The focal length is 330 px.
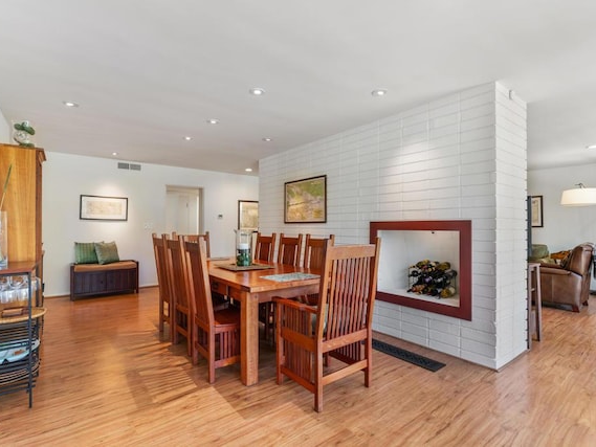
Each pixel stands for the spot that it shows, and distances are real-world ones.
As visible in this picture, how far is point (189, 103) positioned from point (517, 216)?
3.28 meters

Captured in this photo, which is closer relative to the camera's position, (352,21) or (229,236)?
(352,21)

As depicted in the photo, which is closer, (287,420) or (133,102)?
(287,420)

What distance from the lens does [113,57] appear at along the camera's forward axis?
7.48 ft

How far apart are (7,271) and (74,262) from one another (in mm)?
3933

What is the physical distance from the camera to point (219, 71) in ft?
8.35

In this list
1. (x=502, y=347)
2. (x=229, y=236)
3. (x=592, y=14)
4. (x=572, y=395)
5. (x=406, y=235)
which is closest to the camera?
(x=592, y=14)

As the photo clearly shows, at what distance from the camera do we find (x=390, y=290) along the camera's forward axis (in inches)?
147

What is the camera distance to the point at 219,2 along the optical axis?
1756 millimetres

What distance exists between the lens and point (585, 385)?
251cm

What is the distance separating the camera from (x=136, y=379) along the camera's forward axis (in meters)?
2.48

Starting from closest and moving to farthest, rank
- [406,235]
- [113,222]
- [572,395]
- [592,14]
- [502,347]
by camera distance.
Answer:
[592,14]
[572,395]
[502,347]
[406,235]
[113,222]

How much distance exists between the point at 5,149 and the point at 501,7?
11.6 ft

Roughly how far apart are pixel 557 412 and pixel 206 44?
3282mm

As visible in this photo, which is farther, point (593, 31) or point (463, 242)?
point (463, 242)

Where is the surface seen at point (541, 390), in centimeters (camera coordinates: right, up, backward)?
(174, -120, -242)

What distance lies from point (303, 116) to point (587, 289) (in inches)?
194

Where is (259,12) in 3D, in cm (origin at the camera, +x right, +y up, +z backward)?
(-22, 119, -184)

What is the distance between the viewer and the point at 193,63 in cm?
240

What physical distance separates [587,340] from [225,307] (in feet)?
12.2

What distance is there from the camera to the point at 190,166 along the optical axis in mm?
6510

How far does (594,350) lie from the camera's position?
10.6ft

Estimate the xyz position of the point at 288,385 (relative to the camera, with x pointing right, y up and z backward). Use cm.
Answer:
(-7, -119, -241)
